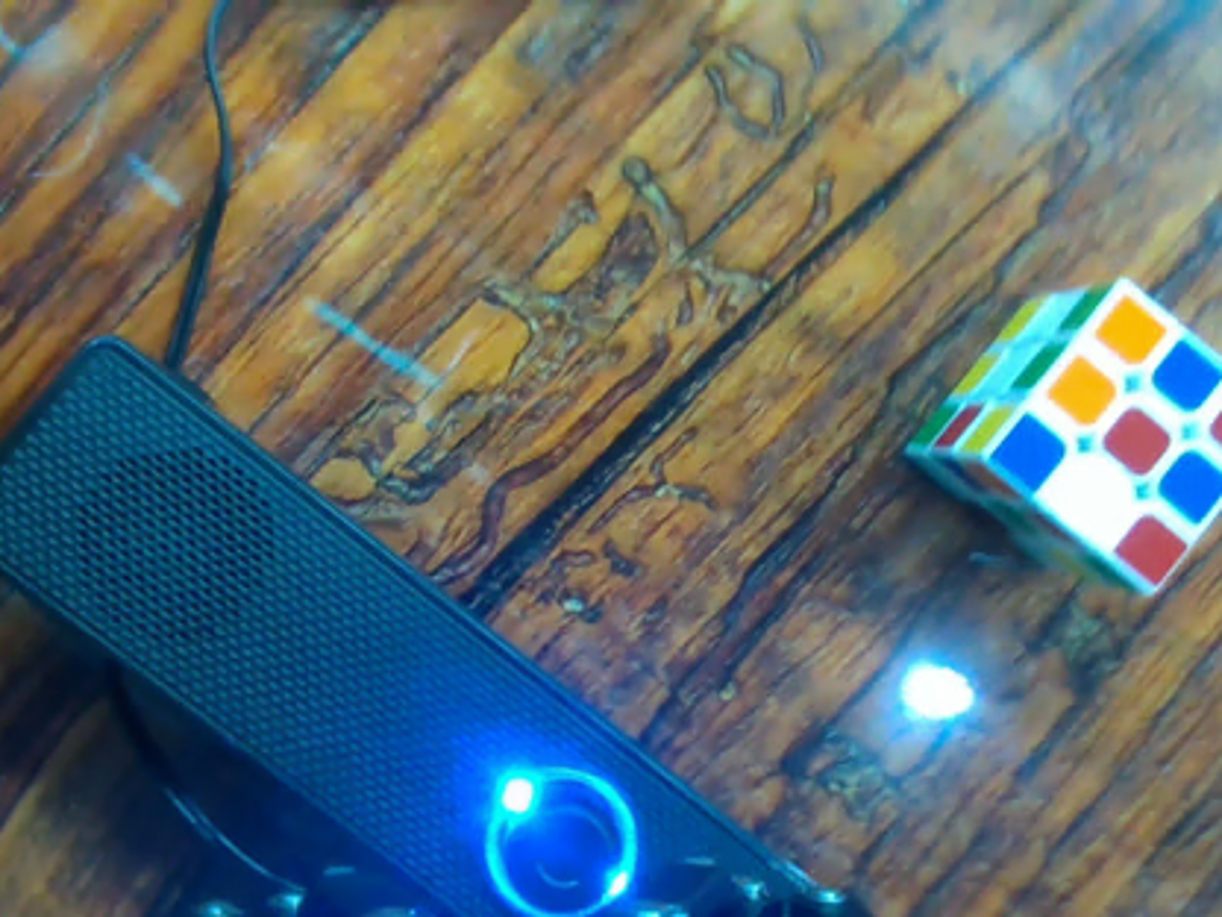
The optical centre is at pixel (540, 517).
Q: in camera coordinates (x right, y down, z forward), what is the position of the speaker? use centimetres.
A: (-9.2, 0.0, 30.2)
